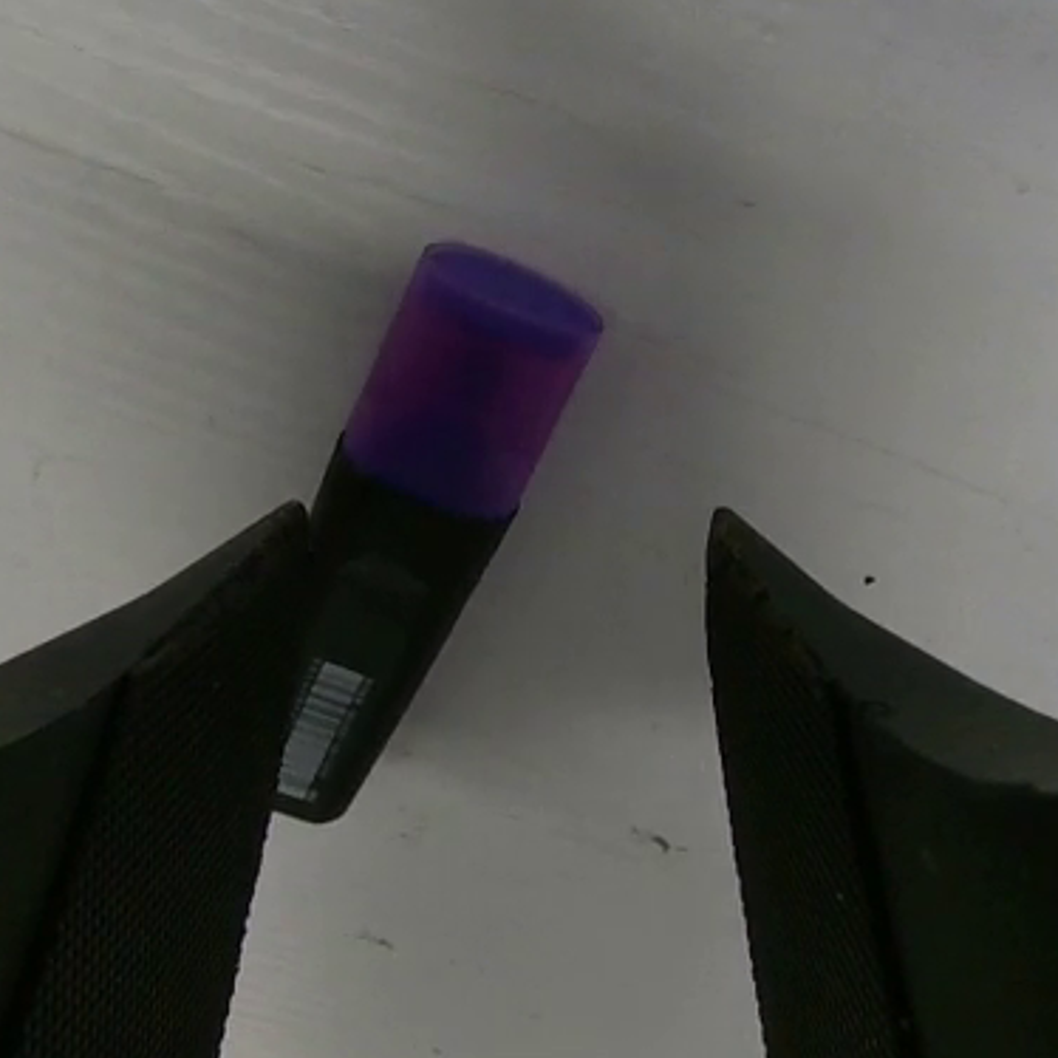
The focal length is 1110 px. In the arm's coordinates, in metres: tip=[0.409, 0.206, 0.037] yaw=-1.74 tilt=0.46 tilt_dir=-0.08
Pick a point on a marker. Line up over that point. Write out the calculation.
Marker: pixel (445, 456)
Going straight down, the gripper lands at: (510, 501)
Gap right in the picture ≈ -0.009 m
Gap up in the picture ≈ 0.009 m
Picture right, in the arm's axes = (cos(yaw), sin(yaw)) = (cos(-1.74), sin(-1.74)) = (-0.168, -0.986)
Picture up, in the arm's axes = (-sin(yaw), cos(yaw)) = (0.986, -0.168)
Move = gap right × picture right + gap up × picture up = -0.009 × (-0.168, -0.986) + 0.009 × (0.986, -0.168) = (0.010, 0.007) m
Target = tip + move = (0.409, 0.206) + (0.010, 0.007) = (0.419, 0.213) m
Distance to move = √(0.010² + 0.007²) = 0.012 m
Lined up before moving (within 0.02 m)? 0.012 < 0.02, so yes
